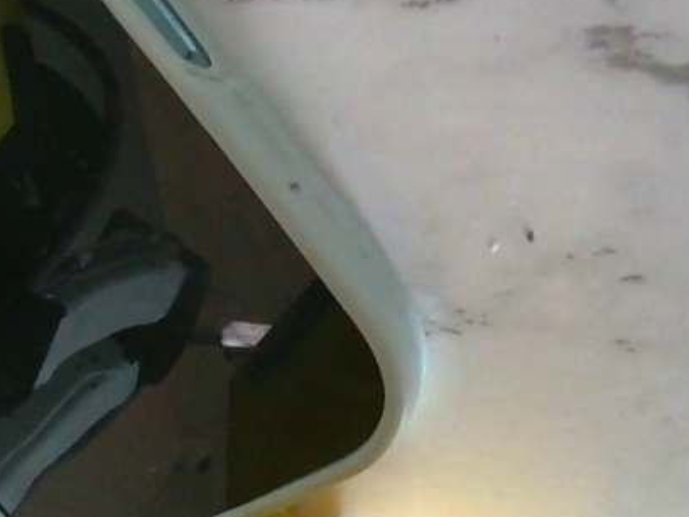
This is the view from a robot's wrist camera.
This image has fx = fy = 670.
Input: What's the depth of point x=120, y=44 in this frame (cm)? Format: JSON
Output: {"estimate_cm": 6.4}
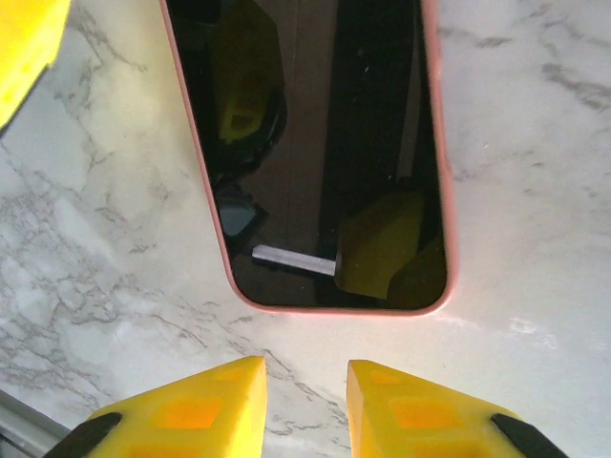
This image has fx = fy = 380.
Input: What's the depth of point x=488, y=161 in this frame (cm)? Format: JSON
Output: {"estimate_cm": 9.5}
